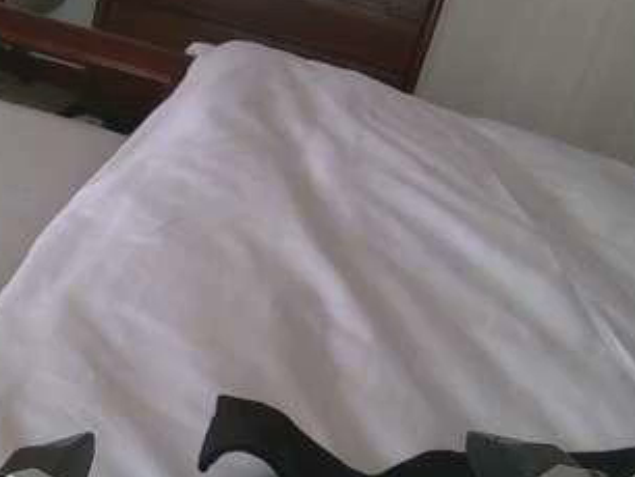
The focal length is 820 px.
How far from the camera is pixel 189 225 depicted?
0.59m

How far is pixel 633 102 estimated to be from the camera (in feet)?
11.36

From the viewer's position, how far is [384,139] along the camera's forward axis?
3.233 feet

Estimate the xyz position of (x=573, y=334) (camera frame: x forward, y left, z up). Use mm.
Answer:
(586, -177, -68)

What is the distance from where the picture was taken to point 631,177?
1299mm

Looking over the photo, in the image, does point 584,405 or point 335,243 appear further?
point 335,243

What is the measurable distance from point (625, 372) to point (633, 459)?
126 mm

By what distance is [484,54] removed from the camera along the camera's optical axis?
11.119 ft

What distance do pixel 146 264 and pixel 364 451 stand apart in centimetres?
20.2

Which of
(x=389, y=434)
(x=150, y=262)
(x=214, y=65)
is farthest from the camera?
(x=214, y=65)

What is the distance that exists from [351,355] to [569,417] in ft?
0.42

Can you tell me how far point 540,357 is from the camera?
0.54 metres

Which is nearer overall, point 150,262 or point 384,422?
point 384,422

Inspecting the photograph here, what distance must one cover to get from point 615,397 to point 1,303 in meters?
0.37

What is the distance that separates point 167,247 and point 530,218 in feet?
1.39

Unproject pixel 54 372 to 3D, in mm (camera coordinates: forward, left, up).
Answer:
(366, 121, -62)

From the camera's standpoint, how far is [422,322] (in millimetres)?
548

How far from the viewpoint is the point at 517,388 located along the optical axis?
0.49 metres

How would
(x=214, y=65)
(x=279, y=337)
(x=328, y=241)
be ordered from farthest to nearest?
(x=214, y=65) → (x=328, y=241) → (x=279, y=337)

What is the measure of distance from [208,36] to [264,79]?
5.794 feet

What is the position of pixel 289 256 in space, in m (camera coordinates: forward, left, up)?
(0.572, 0.020, -0.013)

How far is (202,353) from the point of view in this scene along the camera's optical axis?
0.41 m
